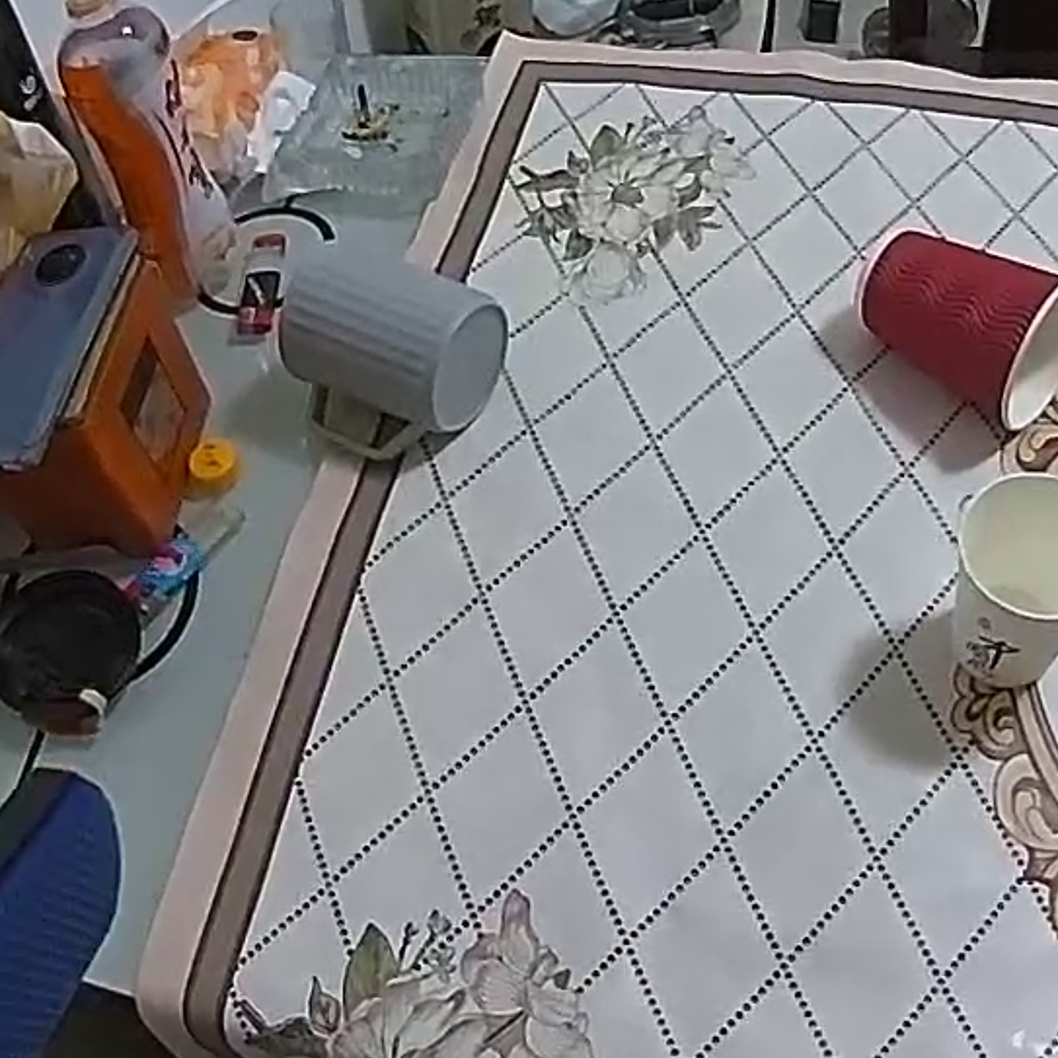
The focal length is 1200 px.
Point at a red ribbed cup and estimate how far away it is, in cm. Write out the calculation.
Location: (986, 324)
Endpoints: (930, 377), (1010, 257)
Size in the image = sqrt((1010 - 930)^2 + (377 - 257)^2) = 144 px
Physical size: about 7.8 cm
Depth = focal length * physical size / size in the image = 1200 * 7.8 / 144 = 65.0 cm
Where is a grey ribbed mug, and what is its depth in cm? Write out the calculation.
Location: (402, 349)
Endpoints: (281, 306), (485, 404)
Size in the image = sqrt((485 - 281)^2 + (404 - 306)^2) = 226 px
Physical size: about 12.4 cm
Depth = focal length * physical size / size in the image = 1200 * 12.4 / 226 = 65.8 cm
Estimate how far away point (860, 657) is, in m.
0.56
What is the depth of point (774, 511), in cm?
62.2
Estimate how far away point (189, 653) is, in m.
0.59
